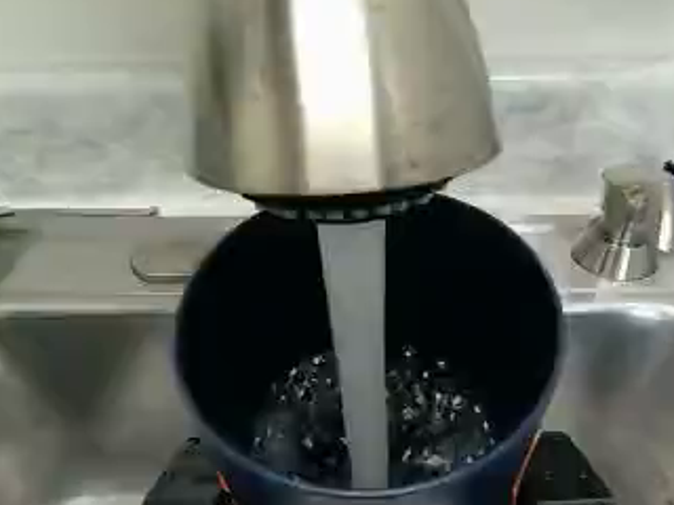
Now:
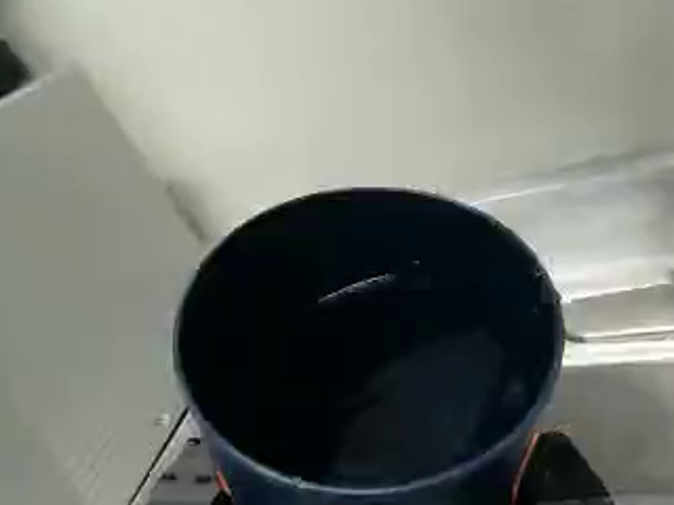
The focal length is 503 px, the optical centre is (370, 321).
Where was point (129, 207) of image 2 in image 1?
out of view
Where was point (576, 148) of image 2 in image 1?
[185, 39]
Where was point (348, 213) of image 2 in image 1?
moved
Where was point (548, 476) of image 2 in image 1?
on the gripper
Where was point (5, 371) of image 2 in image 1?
out of view
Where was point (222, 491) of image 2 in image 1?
on the gripper
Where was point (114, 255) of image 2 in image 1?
out of view
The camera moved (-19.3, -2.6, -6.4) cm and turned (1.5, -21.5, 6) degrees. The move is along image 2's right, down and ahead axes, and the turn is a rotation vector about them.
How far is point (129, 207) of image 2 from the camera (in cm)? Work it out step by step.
In image 1: out of view, so can't triangulate
Depth: about 46.4 cm
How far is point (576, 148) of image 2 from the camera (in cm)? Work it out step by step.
In image 1: (185, 39)
Lens distortion: small
Corrected for the turn = (185, 39) rotated by (-1.5, 21.5, -6) degrees = (357, 85)
Parallax in x = 357 - 576 = -219 px
Pixels from centre = 357 - 370 = -13 px
Depth = (focal length * move right - pixels from centre * move ahead) / parallax = (503 * (-19.3) - (-13) * (-6.4)) / (-219) = (-9707.9 - 83.2) / (-219) = -9791.1 / (-219) = 44.7 cm
